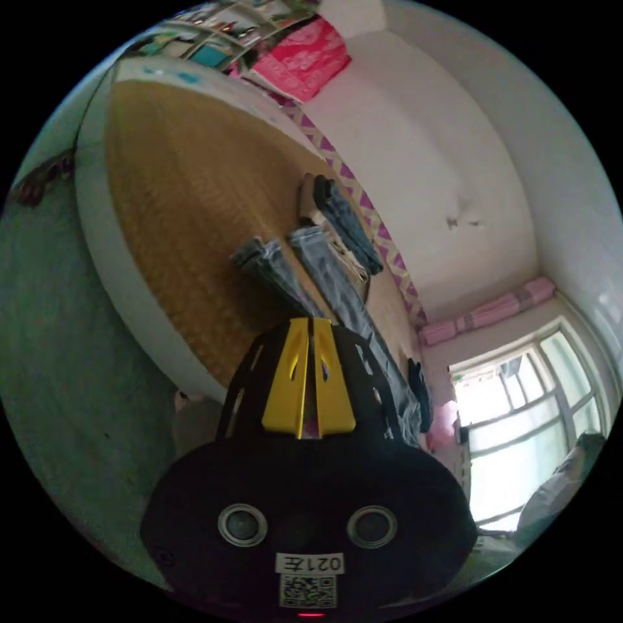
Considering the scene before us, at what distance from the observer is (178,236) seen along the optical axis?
0.172 metres

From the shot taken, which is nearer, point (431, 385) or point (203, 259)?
point (203, 259)

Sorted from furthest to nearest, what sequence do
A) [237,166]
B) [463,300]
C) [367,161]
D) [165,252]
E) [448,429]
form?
[463,300] > [367,161] > [448,429] > [237,166] > [165,252]

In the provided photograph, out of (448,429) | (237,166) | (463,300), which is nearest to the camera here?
(237,166)

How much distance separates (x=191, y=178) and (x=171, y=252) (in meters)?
0.153

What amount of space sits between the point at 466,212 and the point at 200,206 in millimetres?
2374

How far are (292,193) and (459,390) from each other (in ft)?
7.330

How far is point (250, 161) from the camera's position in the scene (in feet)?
1.169

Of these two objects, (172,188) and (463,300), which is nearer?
(172,188)

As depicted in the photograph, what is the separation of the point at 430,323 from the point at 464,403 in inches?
45.71

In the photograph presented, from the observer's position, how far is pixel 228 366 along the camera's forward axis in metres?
0.185

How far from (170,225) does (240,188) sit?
0.190 metres

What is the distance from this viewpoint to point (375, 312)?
77.9 centimetres

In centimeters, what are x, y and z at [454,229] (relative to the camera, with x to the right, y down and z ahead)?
(154.2, -97.6, 154.3)

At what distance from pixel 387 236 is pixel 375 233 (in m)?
0.144

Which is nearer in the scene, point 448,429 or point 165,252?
point 165,252

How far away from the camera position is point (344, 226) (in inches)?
20.96

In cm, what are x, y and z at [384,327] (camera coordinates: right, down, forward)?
(33.0, 4.5, 83.6)

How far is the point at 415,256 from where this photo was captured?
1880 mm

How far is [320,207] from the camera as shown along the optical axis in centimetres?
47.9

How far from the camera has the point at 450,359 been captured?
173.0 cm

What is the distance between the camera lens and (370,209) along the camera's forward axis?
1.743 m

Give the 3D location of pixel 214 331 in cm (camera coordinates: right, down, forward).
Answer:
(-11.1, 1.5, 18.4)
